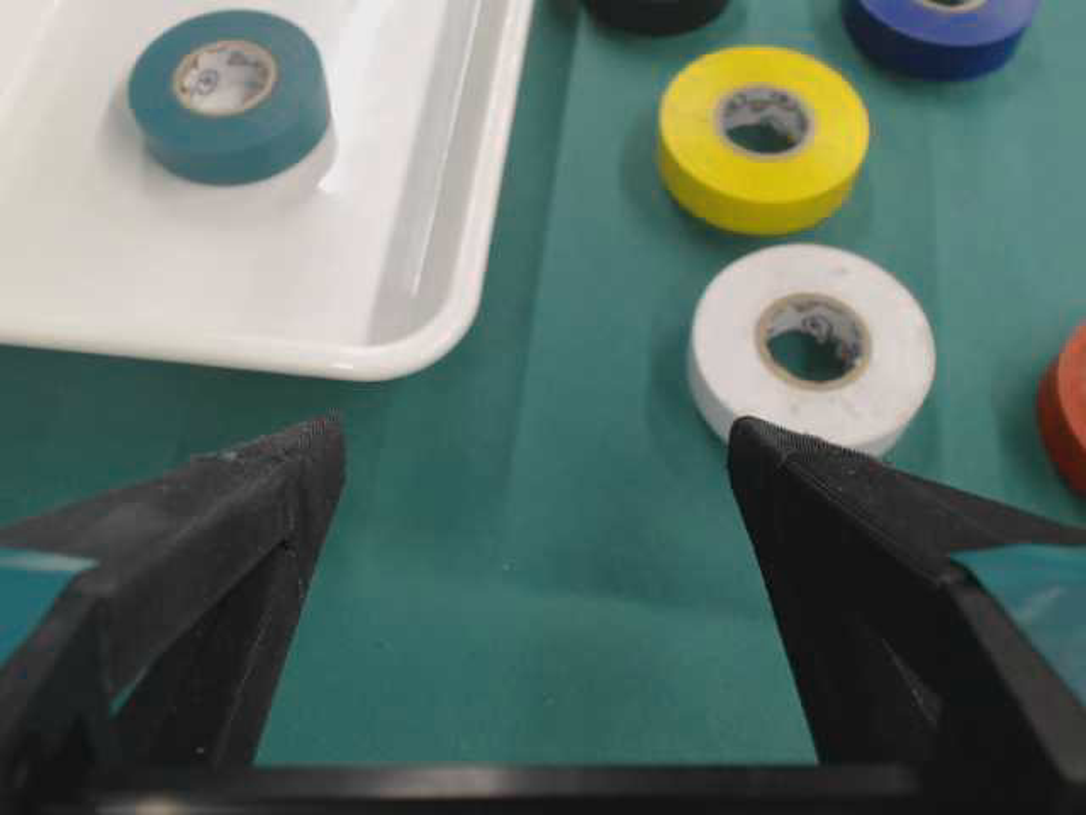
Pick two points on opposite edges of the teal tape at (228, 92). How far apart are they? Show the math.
Real span ~ 6.9 cm
Edges: (135, 117), (325, 79)
Span in the image = sqrt((325 - 135)**2 + (117 - 79)**2) = 194 px
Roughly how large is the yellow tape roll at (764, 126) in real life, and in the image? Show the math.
Real span ~ 7.4 cm
Edges: (660, 140), (867, 140)
Span in the image = 867 - 660 = 207 px
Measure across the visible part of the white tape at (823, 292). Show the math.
Real span ~ 7.6 cm
Edges: (693, 335), (934, 358)
Span in the image = sqrt((934 - 693)**2 + (358 - 335)**2) = 242 px
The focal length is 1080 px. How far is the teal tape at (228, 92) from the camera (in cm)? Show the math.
Depth = focal length * real span / span in the image = 1080 * 6.9 / 194 = 38.4 cm
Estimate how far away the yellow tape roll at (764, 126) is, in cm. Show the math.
Depth = focal length * real span / span in the image = 1080 * 7.4 / 207 = 38.6 cm
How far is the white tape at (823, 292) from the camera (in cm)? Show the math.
Depth = focal length * real span / span in the image = 1080 * 7.6 / 242 = 33.9 cm
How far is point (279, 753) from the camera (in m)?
0.303
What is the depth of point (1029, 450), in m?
0.347
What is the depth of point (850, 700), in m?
0.127
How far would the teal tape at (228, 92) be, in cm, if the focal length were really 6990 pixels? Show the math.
Depth = focal length * real span / span in the image = 6990 * 6.9 / 194 = 248.6 cm
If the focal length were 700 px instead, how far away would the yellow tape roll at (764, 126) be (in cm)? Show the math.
Depth = focal length * real span / span in the image = 700 * 7.4 / 207 = 25.0 cm
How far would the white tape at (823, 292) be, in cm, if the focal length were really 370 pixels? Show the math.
Depth = focal length * real span / span in the image = 370 * 7.6 / 242 = 11.6 cm
